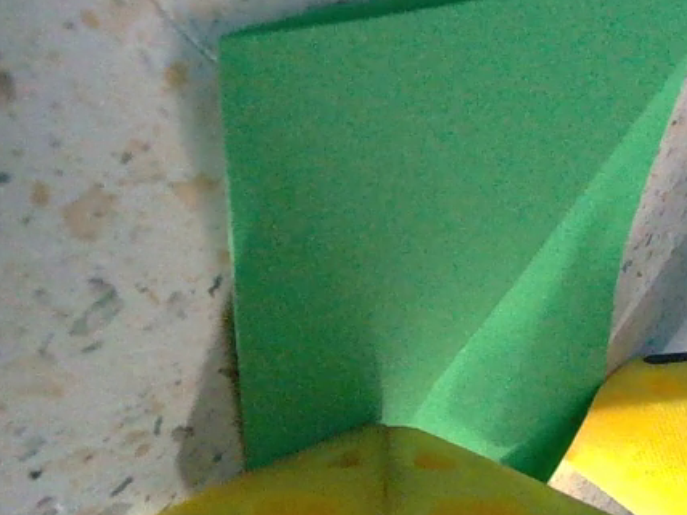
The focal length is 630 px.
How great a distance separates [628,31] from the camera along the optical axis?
0.091m

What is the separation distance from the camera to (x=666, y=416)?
15.6cm

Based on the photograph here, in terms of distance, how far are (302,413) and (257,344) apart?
1.5 cm

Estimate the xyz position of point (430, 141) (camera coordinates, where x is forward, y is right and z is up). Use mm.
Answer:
(71, 10, 13)

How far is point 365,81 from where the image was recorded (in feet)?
0.196

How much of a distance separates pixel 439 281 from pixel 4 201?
56mm

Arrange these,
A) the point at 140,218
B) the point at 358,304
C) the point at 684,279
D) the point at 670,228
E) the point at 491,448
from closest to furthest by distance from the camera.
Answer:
1. the point at 140,218
2. the point at 358,304
3. the point at 491,448
4. the point at 670,228
5. the point at 684,279

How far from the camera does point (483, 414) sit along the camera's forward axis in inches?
4.52

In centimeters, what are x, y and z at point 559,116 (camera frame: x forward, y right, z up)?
(8.8, 3.1, 2.0)

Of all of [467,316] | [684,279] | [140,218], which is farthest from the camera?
[684,279]

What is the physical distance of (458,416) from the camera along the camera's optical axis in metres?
0.108

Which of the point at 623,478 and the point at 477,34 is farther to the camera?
the point at 623,478

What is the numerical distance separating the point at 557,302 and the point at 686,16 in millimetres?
55

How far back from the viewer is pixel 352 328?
0.250 ft

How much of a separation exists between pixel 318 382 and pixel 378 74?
1.47 inches

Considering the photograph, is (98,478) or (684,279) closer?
(98,478)

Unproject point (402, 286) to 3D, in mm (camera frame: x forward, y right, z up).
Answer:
(80, 8, -4)

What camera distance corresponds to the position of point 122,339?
2.21 inches

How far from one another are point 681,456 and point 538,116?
12.0cm

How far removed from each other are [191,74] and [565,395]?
12.1 cm

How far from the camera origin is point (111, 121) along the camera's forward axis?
4.7 centimetres

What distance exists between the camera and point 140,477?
65 millimetres

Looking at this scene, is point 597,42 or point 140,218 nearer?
point 140,218
